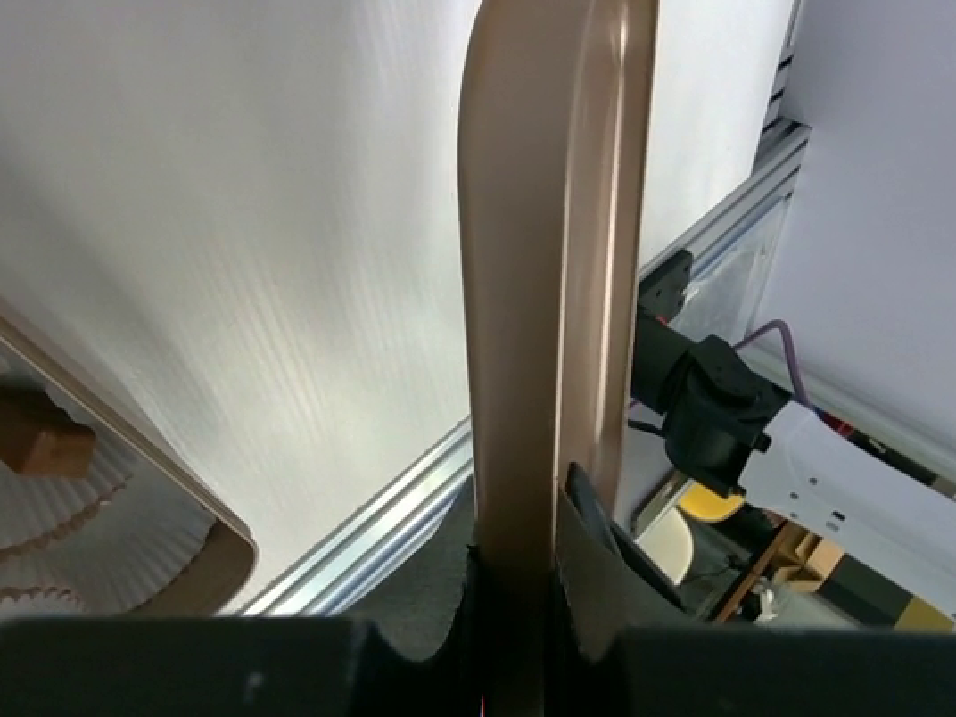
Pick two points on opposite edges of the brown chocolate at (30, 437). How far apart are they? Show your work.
True span ≈ 2.3 cm
Edges: (7, 467), (55, 405)
Apparent span = sqrt((55 - 7)^2 + (467 - 405)^2) = 78 px
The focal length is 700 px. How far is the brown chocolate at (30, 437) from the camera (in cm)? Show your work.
Depth = focal length * true span / apparent span = 700 * 2.3 / 78 = 20.6 cm
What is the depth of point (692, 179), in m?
0.530
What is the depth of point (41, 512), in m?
0.227
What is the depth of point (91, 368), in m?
0.240
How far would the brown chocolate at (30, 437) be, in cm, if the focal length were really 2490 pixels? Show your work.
Depth = focal length * true span / apparent span = 2490 * 2.3 / 78 = 73.4 cm
